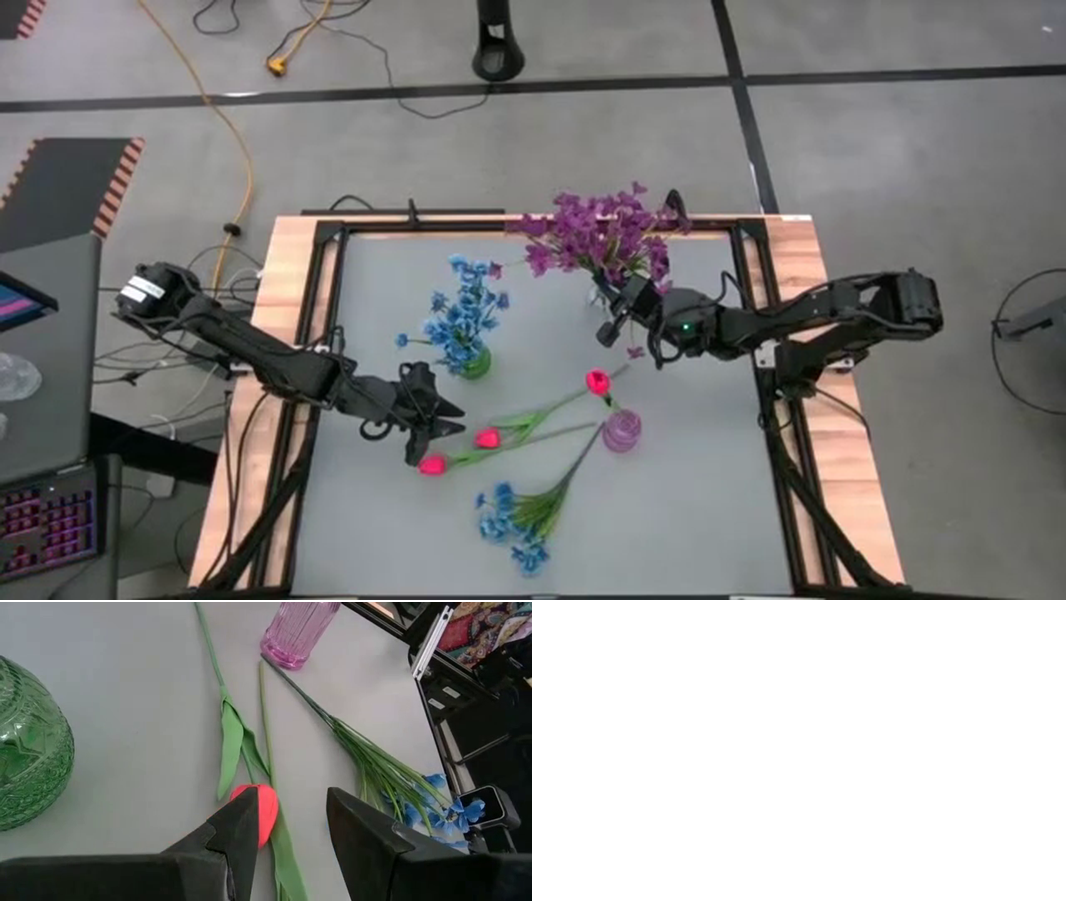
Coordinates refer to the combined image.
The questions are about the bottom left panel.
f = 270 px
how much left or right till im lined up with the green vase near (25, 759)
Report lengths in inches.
4.3 inches to the left.
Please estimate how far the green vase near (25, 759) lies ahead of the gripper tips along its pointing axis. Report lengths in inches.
About 0.2 inches.
